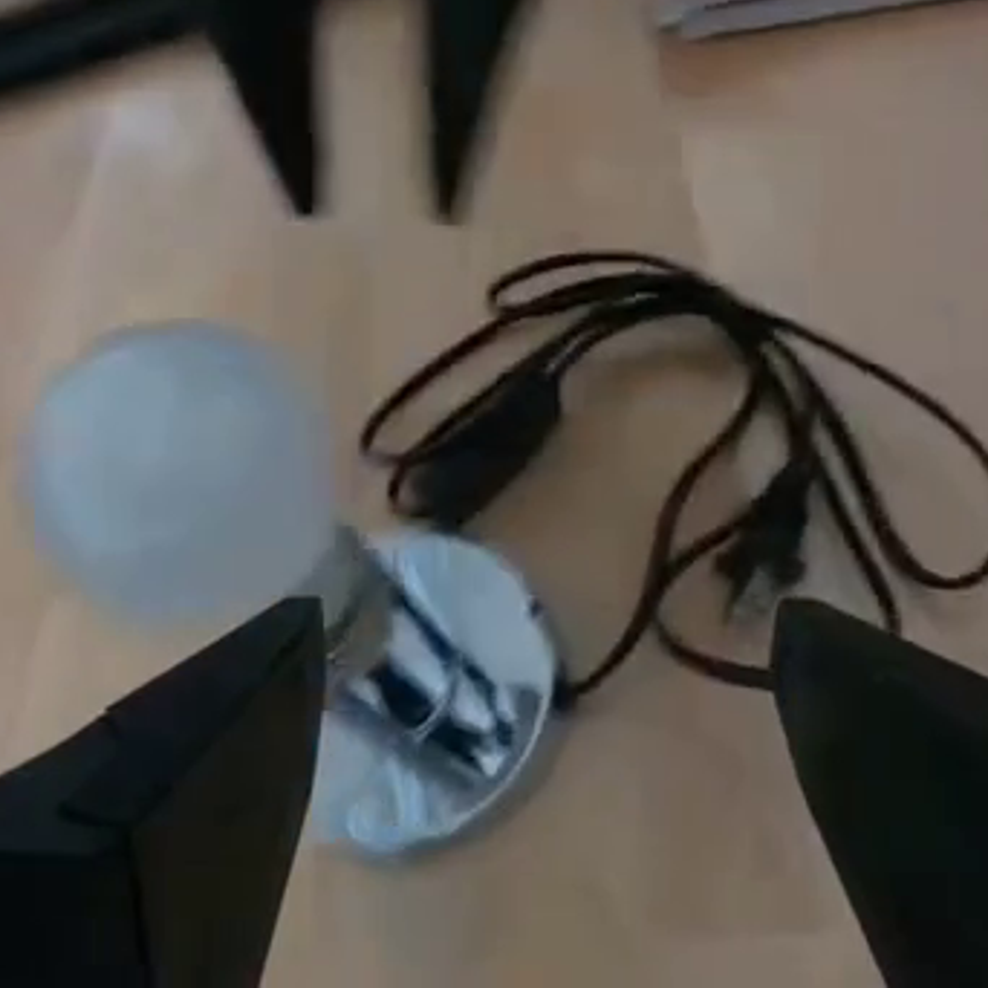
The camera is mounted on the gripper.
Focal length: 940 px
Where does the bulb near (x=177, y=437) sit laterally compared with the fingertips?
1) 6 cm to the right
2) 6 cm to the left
2)
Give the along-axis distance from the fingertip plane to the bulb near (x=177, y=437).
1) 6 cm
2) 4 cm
1)
